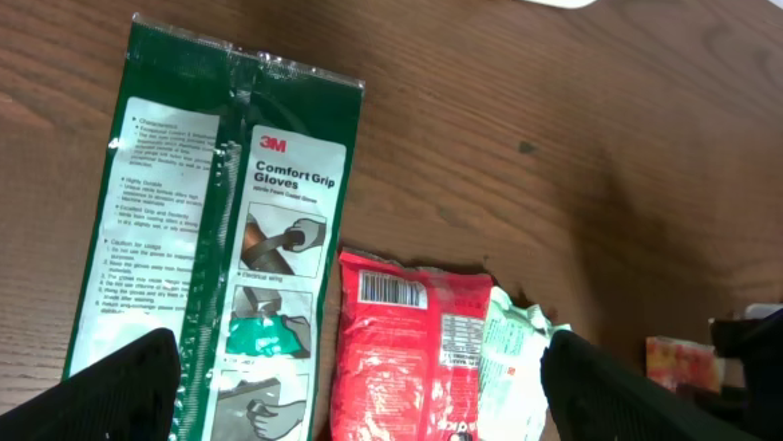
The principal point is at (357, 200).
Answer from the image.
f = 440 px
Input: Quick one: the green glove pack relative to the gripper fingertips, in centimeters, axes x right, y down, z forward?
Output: (-8.0, -1.9, 14.9)
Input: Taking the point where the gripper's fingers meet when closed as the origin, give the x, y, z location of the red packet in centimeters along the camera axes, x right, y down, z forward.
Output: (3.5, 5.4, 16.5)
